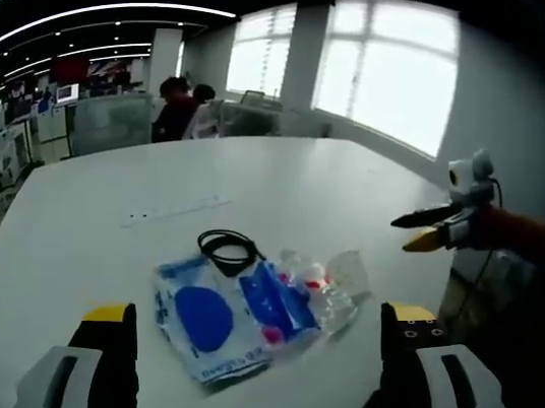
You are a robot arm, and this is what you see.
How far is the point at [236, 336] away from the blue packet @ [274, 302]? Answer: 7.5 cm
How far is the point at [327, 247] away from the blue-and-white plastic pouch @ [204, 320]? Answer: 31.5 cm
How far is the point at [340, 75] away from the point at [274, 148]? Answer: 211.1 cm
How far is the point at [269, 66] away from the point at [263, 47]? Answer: 50.3 cm
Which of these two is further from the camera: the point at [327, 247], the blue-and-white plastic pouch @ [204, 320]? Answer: the point at [327, 247]
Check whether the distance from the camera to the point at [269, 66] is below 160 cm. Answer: nope
